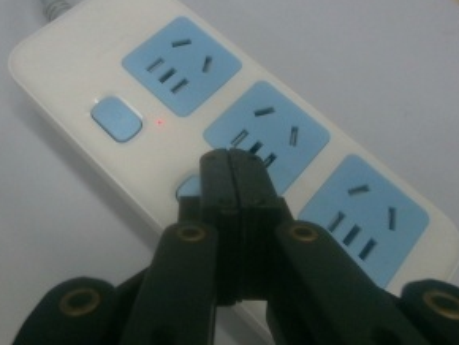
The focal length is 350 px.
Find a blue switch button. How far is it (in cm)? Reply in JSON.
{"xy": [113, 114], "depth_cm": 12.1}
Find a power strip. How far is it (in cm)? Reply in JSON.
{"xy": [144, 87], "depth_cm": 12.6}
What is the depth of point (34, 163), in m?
0.143
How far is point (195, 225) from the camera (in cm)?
7.3
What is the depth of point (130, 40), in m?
0.134
